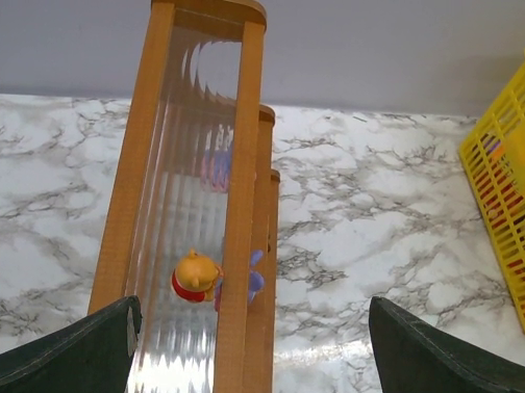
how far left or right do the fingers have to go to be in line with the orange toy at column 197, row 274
3.7 centimeters left.
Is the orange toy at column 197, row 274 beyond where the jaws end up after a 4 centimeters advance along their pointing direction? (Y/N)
Y.
